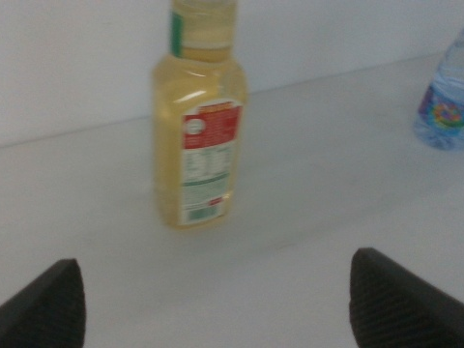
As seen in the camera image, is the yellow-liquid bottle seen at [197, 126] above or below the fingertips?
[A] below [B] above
[B] above
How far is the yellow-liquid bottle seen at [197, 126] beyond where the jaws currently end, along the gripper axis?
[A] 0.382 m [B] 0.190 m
[B] 0.190 m
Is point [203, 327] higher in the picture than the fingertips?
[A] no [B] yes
[A] no
